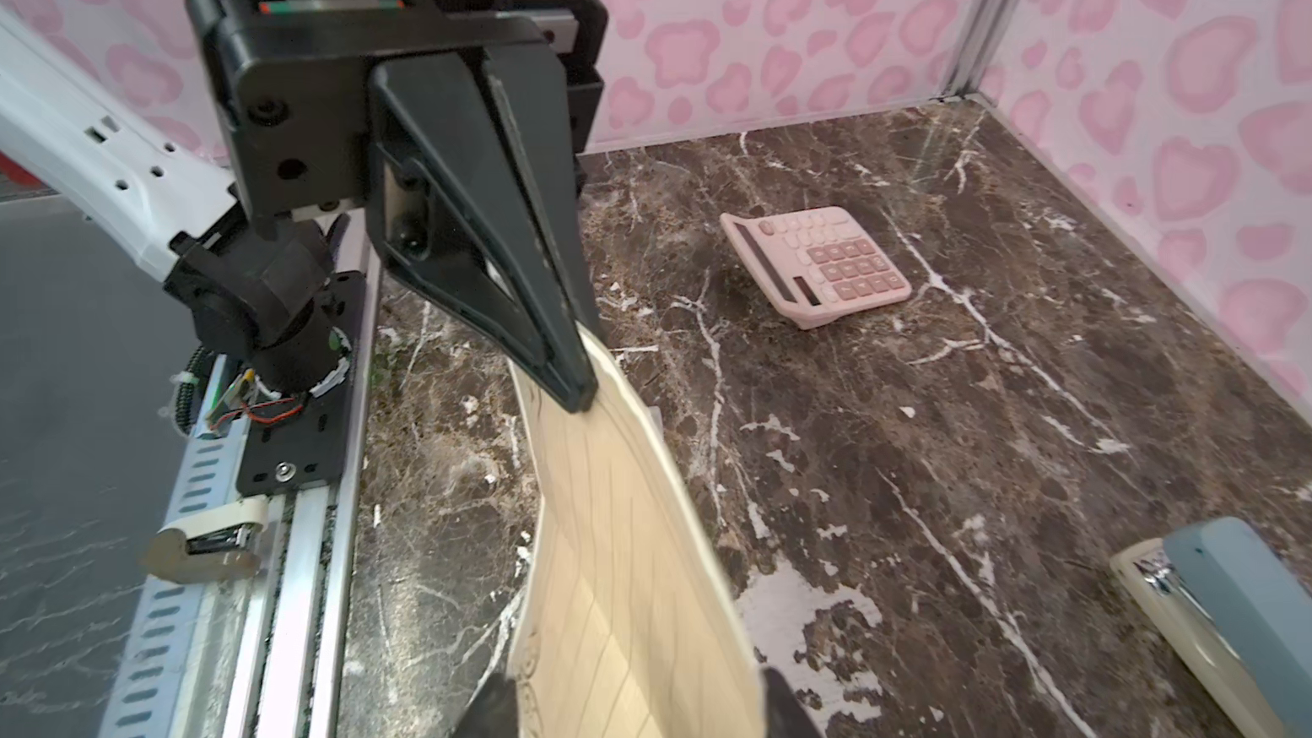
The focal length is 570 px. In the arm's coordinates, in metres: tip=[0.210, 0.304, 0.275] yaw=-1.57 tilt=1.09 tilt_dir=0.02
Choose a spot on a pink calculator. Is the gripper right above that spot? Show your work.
Pink calculator: at (823, 274)
Where the gripper would land: (640, 730)
Error right in the picture ≈ 0.164 m
Error up in the picture ≈ 0.311 m
Picture right, in the arm's axes = (cos(yaw), sin(yaw)) = (cos(-1.57), sin(-1.57)) = (0.001, -1.000)
Picture up, in the arm's axes = (-sin(yaw), cos(yaw)) = (1.000, 0.001)
Move = error right · picture right + error up · picture up = 0.164 · (0.001, -1.000) + 0.311 · (1.000, 0.001) = (0.311, -0.164) m
New position = tip + move = (0.210, 0.304) + (0.311, -0.164) = (0.521, 0.140) m
Length of the move = √(0.311² + (-0.164)²) = 0.352 m
Lined up (within 0.02 m)? 0.352 ≥ 0.02, so no
